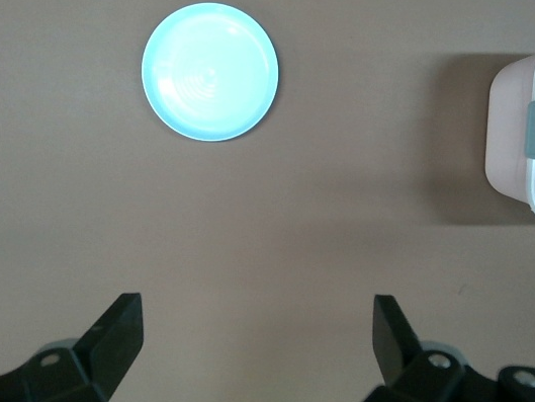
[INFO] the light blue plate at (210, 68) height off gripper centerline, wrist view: 16.7 cm up
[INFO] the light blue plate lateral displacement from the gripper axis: 9.0 cm left
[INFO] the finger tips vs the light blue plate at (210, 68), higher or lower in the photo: lower
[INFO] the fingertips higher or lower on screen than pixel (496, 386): higher
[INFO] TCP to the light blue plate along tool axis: 39.7 cm
